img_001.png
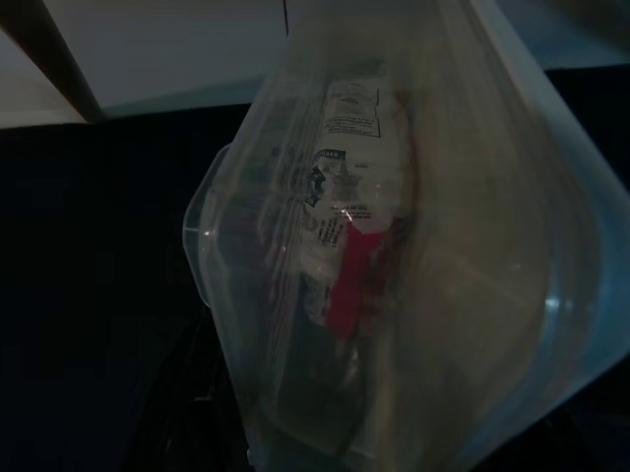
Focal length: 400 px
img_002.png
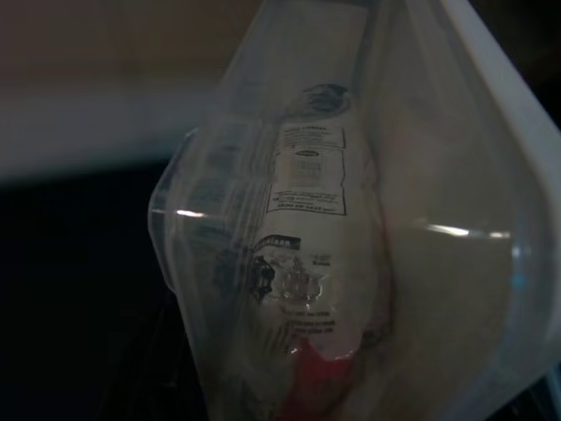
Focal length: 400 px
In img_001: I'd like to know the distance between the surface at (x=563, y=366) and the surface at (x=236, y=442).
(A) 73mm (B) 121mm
A
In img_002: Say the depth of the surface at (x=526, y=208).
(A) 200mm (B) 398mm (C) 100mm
C
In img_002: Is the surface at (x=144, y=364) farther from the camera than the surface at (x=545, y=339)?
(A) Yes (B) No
B
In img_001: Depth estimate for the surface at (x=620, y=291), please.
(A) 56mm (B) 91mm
B
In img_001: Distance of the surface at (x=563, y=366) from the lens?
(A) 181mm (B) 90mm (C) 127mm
B
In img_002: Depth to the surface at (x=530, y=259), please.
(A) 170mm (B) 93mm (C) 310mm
B
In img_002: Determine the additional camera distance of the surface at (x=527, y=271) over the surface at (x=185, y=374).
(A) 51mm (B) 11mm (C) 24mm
C
